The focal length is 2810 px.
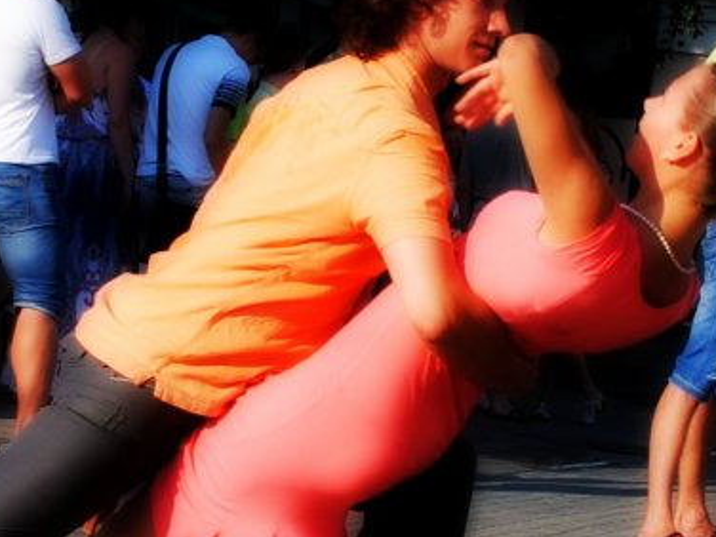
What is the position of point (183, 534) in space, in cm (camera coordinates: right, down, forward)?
(-31, 47, 492)

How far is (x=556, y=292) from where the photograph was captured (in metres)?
4.69

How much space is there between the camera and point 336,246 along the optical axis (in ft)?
16.0

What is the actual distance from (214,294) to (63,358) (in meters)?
0.35

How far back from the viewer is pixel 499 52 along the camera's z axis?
4769 mm

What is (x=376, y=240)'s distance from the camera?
15.4ft

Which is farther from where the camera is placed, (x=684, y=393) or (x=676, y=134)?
(x=684, y=393)

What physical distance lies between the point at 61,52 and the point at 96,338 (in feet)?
15.3

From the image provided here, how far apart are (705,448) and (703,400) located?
0.26 metres

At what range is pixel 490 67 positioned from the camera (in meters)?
4.72

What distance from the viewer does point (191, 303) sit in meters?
4.91

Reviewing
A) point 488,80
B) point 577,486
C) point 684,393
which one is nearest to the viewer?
point 488,80

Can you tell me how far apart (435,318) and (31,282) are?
512cm

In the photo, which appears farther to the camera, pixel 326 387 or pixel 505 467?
pixel 505 467

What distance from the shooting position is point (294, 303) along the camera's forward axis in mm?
4917

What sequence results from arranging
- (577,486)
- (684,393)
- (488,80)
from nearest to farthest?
(488,80)
(684,393)
(577,486)

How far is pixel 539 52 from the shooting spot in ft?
15.5

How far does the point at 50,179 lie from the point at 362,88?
487 cm

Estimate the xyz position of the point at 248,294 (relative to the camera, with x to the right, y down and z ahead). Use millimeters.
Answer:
(-191, 45, 4888)

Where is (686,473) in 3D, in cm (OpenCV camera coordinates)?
(113, 70, 963)

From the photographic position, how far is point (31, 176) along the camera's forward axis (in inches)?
378

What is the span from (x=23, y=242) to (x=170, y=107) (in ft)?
7.96

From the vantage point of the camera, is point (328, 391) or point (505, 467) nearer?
point (328, 391)
